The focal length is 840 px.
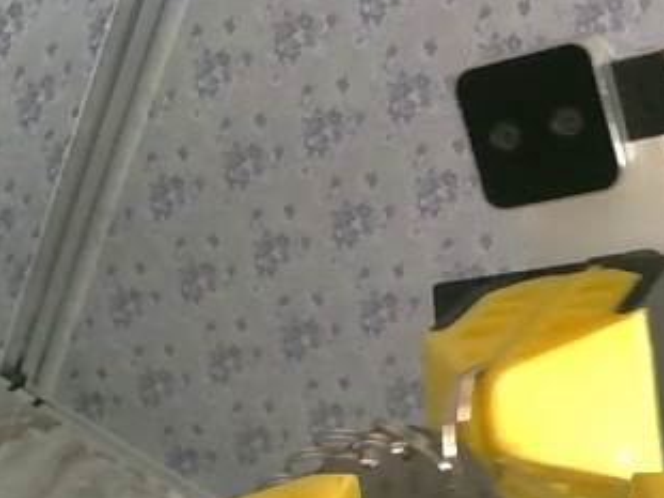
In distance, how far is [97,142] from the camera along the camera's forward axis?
82.2cm

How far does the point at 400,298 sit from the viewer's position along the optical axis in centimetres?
77.6

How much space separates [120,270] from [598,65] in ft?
2.388

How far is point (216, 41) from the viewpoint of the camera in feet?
2.540

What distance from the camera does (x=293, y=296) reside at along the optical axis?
0.817 meters

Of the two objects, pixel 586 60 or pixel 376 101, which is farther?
pixel 376 101

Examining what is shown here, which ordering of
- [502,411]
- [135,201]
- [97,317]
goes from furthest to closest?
[97,317]
[135,201]
[502,411]

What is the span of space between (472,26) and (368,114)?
0.121 meters

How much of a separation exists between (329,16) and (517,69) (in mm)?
535

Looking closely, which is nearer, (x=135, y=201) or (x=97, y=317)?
(x=135, y=201)

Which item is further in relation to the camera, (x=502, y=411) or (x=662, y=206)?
(x=662, y=206)

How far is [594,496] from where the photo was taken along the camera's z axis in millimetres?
162

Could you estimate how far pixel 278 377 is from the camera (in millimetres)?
847

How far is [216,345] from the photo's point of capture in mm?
864

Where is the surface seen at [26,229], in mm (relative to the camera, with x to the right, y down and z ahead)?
(-277, -19, 833)

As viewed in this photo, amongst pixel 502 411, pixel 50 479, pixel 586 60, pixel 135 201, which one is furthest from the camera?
pixel 135 201

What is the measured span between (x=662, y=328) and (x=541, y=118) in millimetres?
74

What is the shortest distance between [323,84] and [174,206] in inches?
7.75

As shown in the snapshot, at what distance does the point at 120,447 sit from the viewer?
2.960 feet

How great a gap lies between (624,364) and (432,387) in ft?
0.132

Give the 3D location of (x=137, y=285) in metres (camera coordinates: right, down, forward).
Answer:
(-0.188, 0.035, 0.879)

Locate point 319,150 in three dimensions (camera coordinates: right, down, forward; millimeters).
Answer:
(-10, -89, 766)

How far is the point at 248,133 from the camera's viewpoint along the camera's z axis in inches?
31.02
